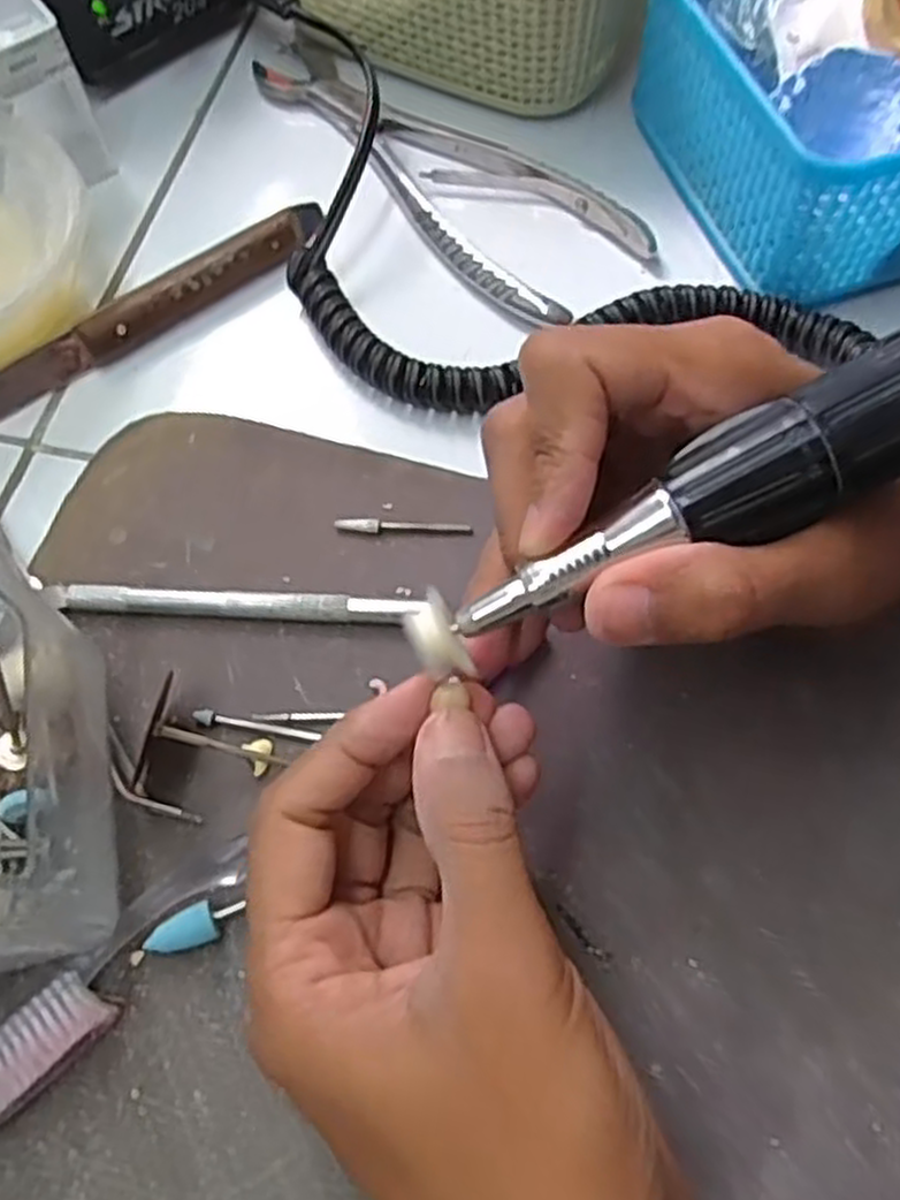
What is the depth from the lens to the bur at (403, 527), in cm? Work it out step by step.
Edge pixels: (333, 526), (471, 528)
Actual span across the line of sight ≈ 4.4 cm
Span in the image = sqrt((471 - 333)^2 + (528 - 526)^2) = 138 px
Focal length ≈ 890 px
Distance = focal length * actual span / span in the image = 890 * 4.4 / 138 = 28.4 cm
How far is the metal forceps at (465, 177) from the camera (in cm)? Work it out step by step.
Edge pixels: (254, 64), (654, 263)
Actual span across the line of sight ≈ 17.7 cm
Span in the image = sqrt((654 - 254)^2 + (263 - 64)^2) = 447 px
Distance = focal length * actual span / span in the image = 890 * 17.7 / 447 = 35.2 cm
